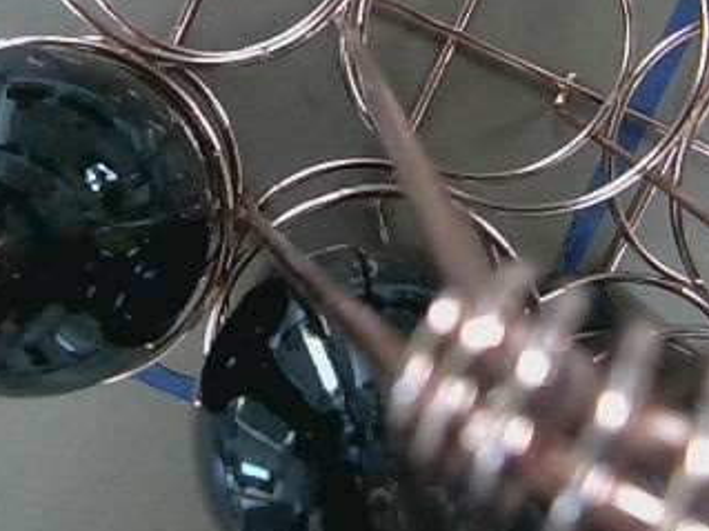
[request] Between point (67, 214) and point (316, 223), what's closest to the camera?
[reply] point (67, 214)
[request] Guess how far point (141, 92) is from the lens. Give it in inches. Digits only.
[reply] 8.2
[request] Looking at this photo, would you say point (467, 216) is nearer to the camera than point (396, 303)? (Y/N)
[reply] N.
[request] Give the depth of point (5, 409) relative to the camera. Give it in inches. Digits only.
[reply] 14.9
[request] Estimate the camera's range to point (583, 172). Give it in inches. Digits only.
[reply] 14.5
[request] Not the pixel distance, the real one: how far is point (316, 223) from point (67, 214) (inches)? Digits only.
[reply] 7.6
[request] Please give distance of point (583, 172) from point (467, 216). Give it in inches. Digits only.
[reply] 1.8
